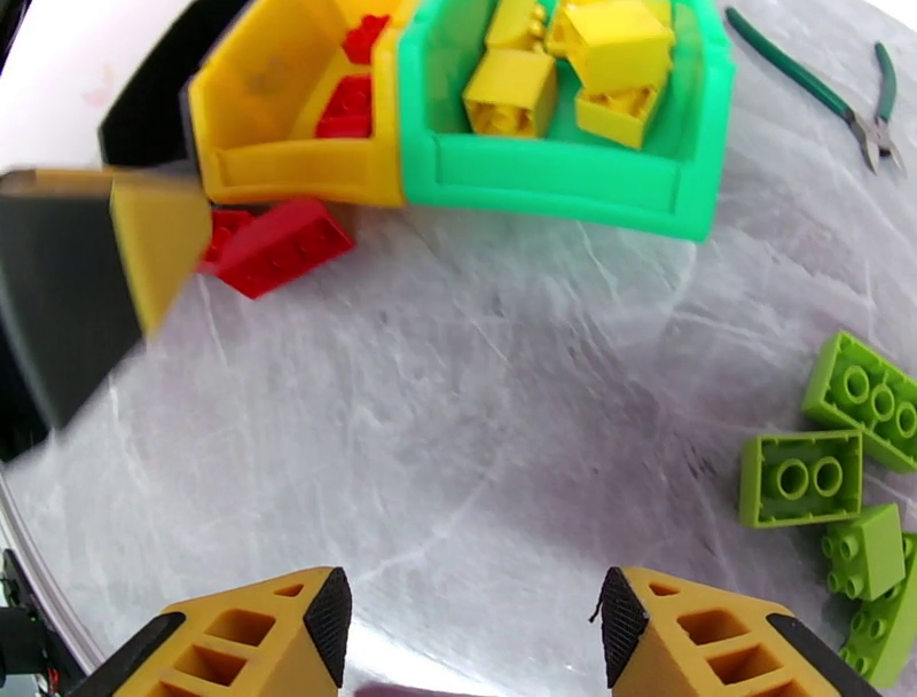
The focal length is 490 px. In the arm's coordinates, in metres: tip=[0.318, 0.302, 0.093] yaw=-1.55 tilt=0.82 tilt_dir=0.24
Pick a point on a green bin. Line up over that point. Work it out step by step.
Green bin: pixel (551, 182)
Going straight down, the gripper lands at: (529, 552)
Error right in the image ≈ 0.018 m
Error up in the image ≈ 0.130 m
Image right, in the arm's axes = (cos(yaw), sin(yaw)) = (cos(-1.55), sin(-1.55)) = (0.021, -1.000)
Image up, in the arm's axes = (-sin(yaw), cos(yaw)) = (1.000, 0.021)
Move = error right × image right + error up × image up = 0.018 × (0.021, -1.000) + 0.130 × (1.000, 0.021) = (0.130, -0.015) m
Target = tip + move = (0.318, 0.302) + (0.130, -0.015) = (0.448, 0.287) m
Length of the move = √(0.130² + (-0.015)²) = 0.131 m
Lined up already (within 0.02 m)? 0.131 ≥ 0.02, so no
